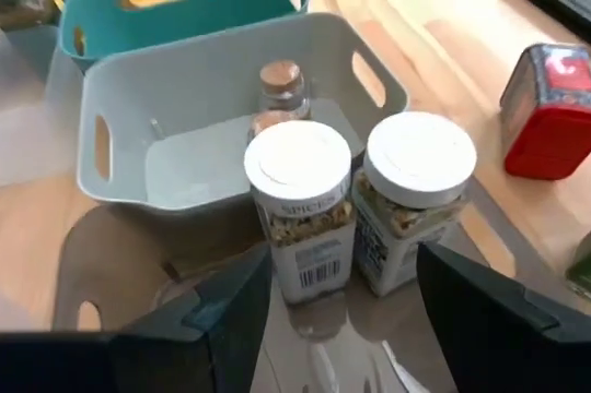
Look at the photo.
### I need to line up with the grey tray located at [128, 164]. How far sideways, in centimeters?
Left 14.7 cm

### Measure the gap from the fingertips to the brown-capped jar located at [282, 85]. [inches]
Around 7.1 in

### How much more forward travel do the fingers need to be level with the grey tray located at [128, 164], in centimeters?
Around 15.7 cm

